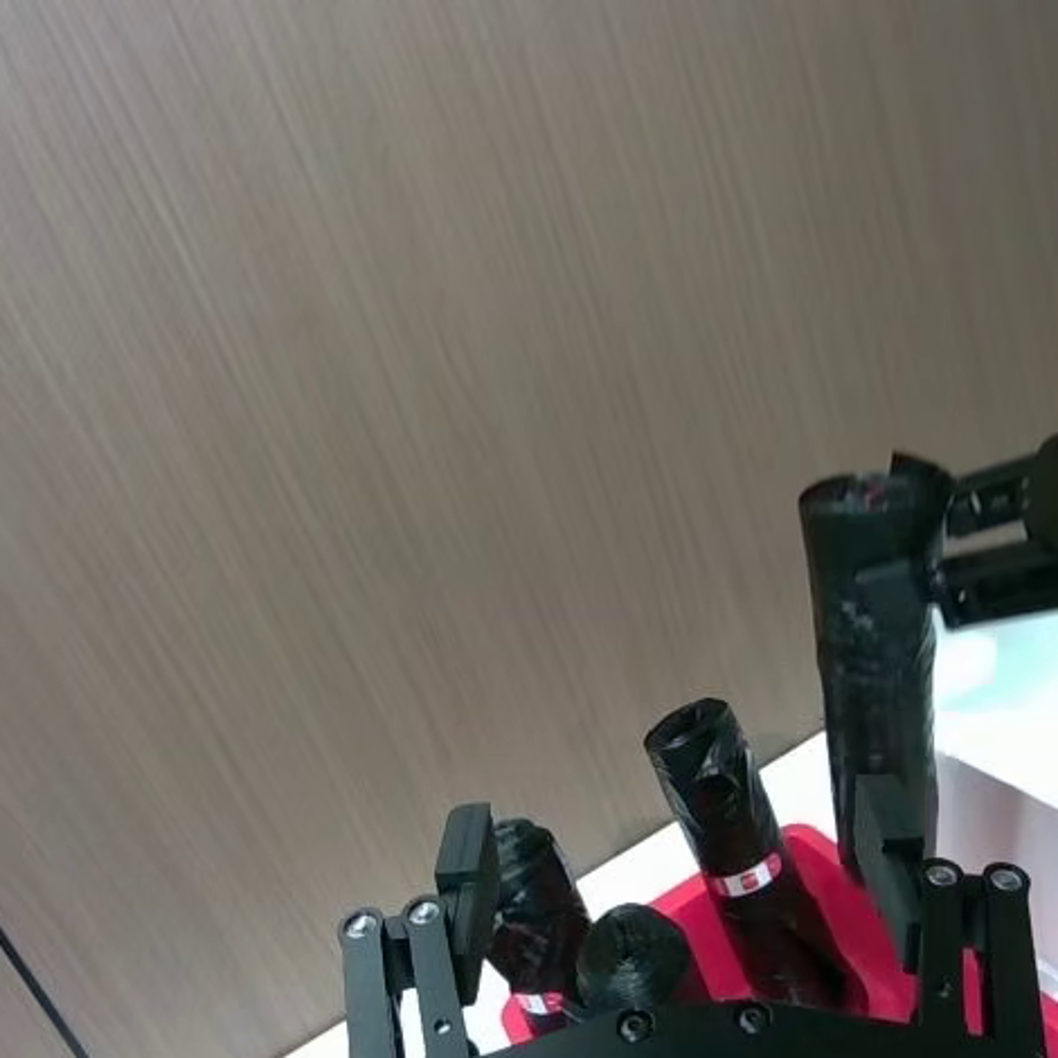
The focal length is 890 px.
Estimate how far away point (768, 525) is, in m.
0.628
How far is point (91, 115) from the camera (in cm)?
43.1
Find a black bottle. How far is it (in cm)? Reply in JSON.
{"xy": [696, 748], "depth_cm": 38.8}
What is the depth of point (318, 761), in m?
0.509
